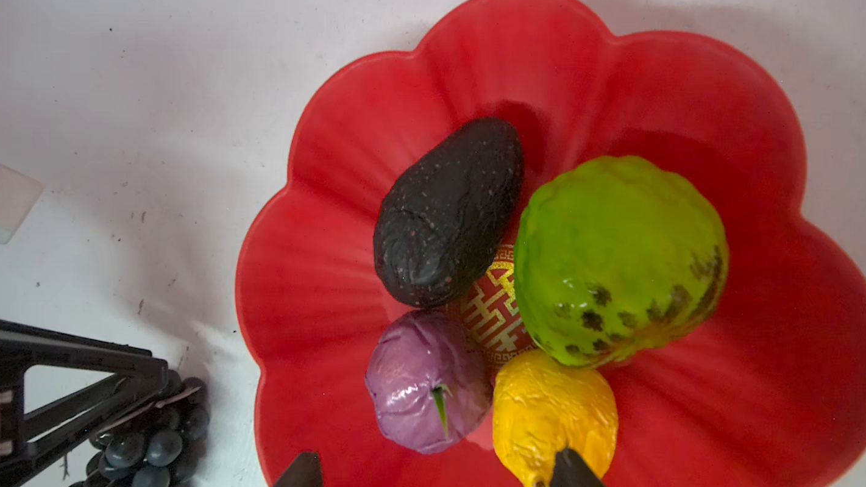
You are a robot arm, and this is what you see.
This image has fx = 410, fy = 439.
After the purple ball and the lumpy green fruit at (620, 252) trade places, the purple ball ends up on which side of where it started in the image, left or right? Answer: Right
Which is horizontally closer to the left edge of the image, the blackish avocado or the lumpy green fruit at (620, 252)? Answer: The blackish avocado
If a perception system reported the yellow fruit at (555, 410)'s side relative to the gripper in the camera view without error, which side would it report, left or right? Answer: Right
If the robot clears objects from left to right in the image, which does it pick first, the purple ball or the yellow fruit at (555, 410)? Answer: The purple ball
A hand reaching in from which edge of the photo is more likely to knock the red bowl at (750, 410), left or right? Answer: Right
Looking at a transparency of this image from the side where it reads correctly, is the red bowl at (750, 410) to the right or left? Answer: Right
